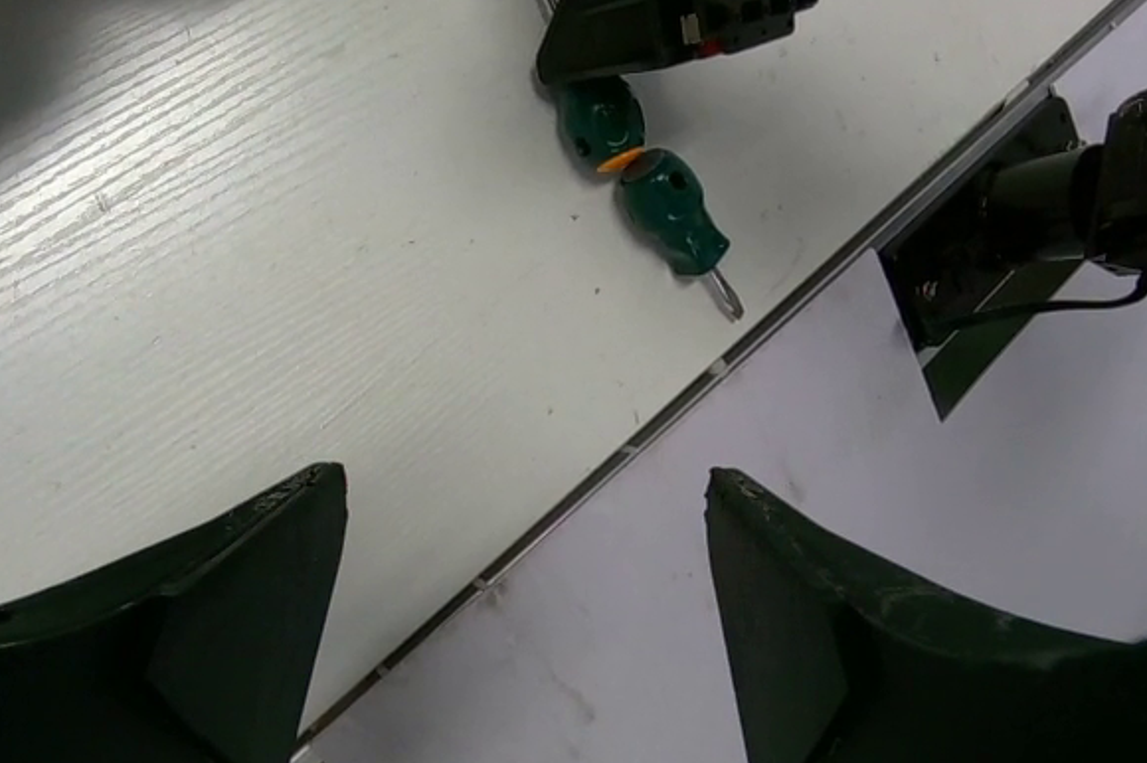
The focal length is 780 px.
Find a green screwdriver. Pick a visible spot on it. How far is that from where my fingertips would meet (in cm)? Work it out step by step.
Where the fingertips would meet: at (522, 484), depth: about 14.9 cm
Green screwdriver: at (598, 111), depth: about 32.4 cm
Ahead = object depth - fingertip depth = 32.4 - 14.9 = 17.5 cm
Right of the fingertips: about 2.5 cm
Down from the fingertips: about -13.6 cm
Straight-line distance = sqrt(ahead^2 + right^2 + down^2) = sqrt(17.5^2 + 2.5^2 + (-13.6)^2) = 22.3 cm
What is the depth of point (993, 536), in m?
0.513
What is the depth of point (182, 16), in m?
0.274
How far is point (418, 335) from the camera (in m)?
0.321
